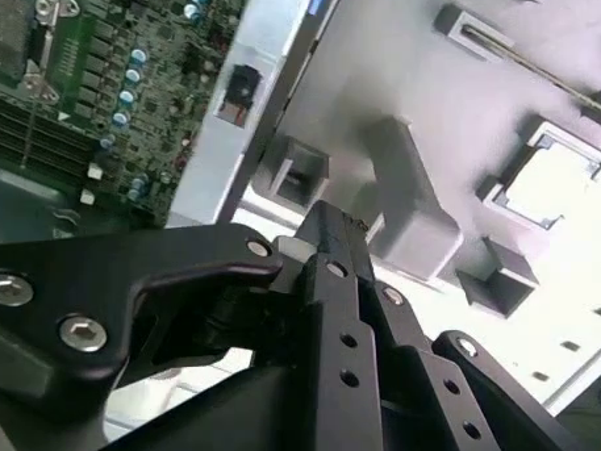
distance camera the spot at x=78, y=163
346 mm
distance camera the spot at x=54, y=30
307 mm
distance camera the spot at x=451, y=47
319 mm
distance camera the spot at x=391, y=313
121 mm
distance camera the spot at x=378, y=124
343 mm
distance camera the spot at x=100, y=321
75 mm
